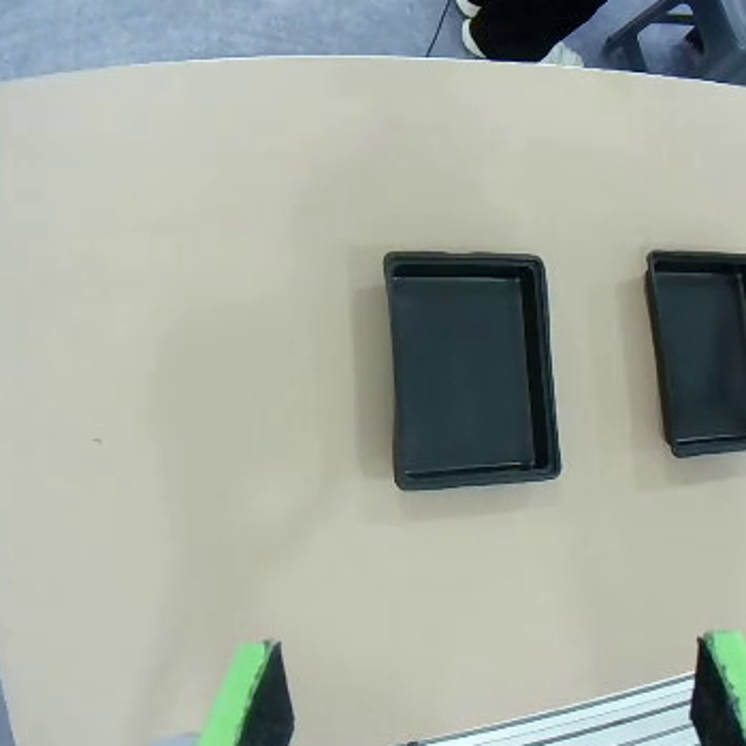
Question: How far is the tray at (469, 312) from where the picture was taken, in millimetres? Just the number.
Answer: 647

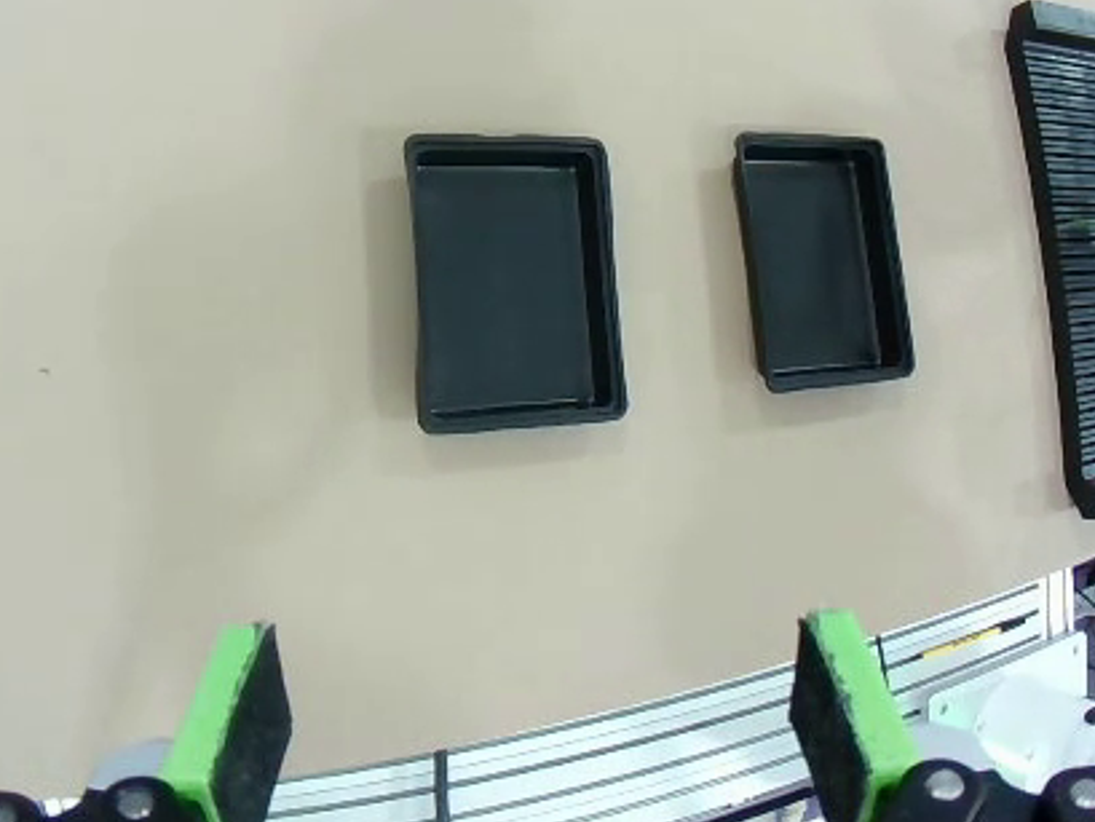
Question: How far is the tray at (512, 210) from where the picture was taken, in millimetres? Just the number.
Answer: 647

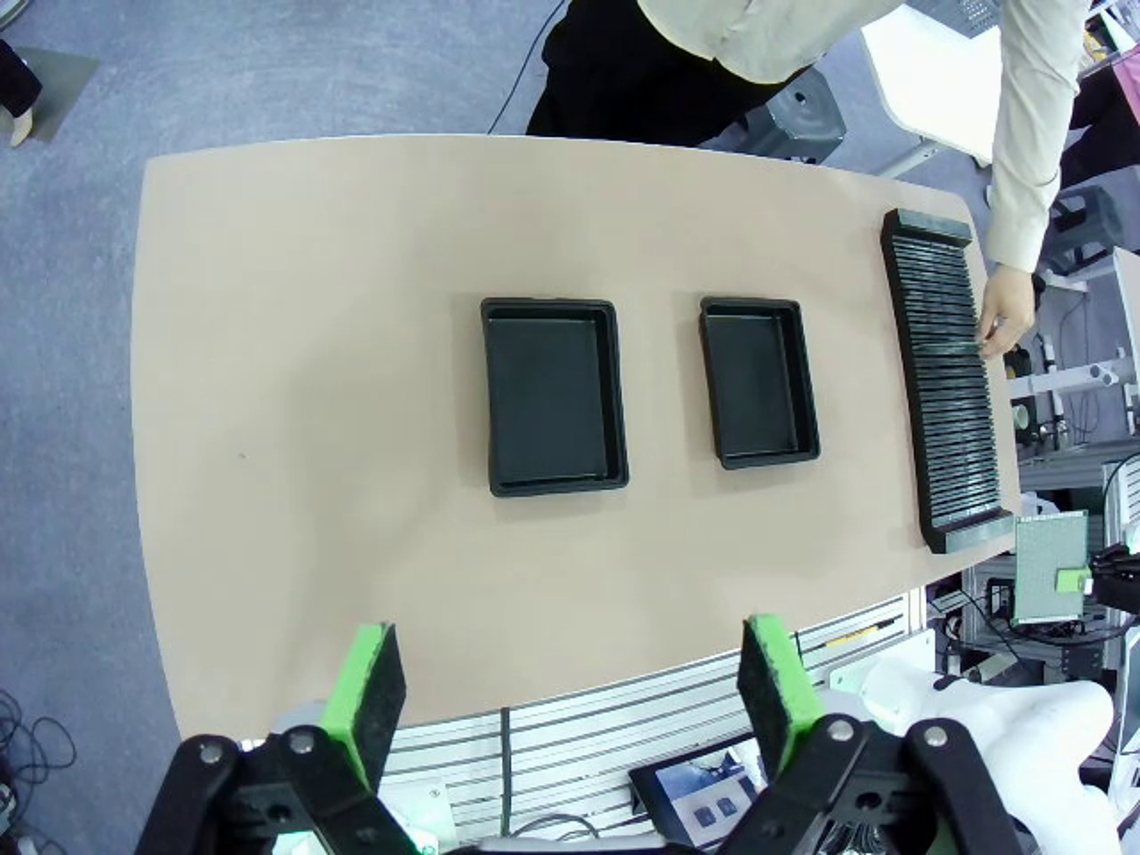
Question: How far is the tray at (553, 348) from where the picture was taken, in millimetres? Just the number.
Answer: 648

